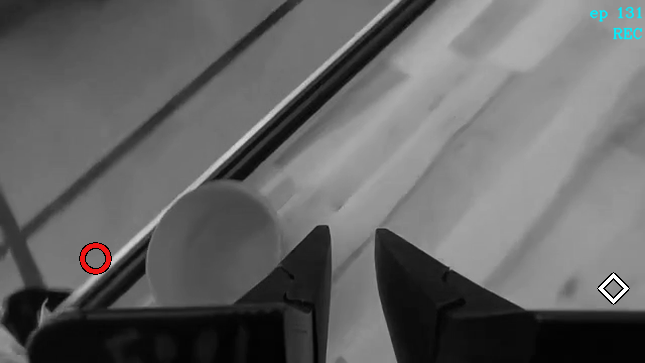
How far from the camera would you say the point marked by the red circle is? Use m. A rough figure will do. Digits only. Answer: 1.38
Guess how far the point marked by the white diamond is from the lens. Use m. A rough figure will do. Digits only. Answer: 0.25
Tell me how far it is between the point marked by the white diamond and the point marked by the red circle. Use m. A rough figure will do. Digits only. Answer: 1.67
